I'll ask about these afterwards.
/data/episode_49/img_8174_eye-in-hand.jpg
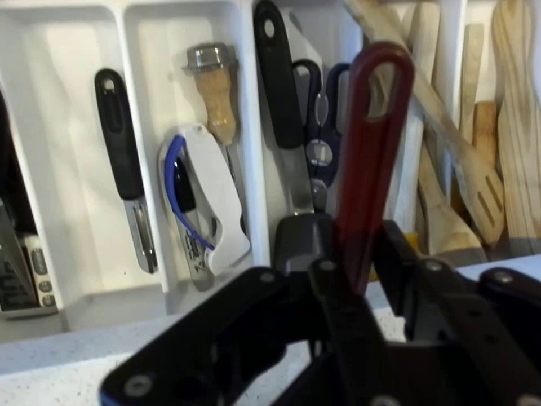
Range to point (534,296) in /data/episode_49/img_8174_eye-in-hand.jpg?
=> 109 mm
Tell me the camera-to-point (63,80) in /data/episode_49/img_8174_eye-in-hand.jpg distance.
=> 352 mm
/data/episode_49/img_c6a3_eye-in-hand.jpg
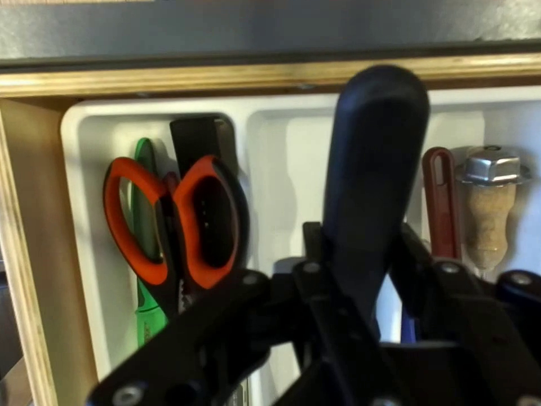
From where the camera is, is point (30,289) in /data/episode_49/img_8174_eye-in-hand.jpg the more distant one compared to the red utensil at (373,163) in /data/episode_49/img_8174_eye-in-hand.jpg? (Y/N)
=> Y
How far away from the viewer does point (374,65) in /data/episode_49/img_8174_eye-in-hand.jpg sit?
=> 124 mm
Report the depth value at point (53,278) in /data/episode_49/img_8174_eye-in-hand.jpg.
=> 362 mm
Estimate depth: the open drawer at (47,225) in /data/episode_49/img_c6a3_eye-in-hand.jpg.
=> 218 mm
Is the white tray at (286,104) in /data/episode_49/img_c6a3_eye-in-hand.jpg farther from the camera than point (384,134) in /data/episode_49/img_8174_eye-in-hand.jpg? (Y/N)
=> Y
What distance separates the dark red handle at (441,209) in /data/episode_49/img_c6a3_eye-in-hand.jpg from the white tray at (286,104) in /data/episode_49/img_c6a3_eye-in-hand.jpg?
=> 120 mm
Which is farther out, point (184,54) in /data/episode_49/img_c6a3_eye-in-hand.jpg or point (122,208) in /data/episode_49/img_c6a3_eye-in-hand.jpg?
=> point (122,208) in /data/episode_49/img_c6a3_eye-in-hand.jpg
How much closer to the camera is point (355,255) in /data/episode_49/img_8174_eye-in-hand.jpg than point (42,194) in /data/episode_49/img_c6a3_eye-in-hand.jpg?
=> 50 mm
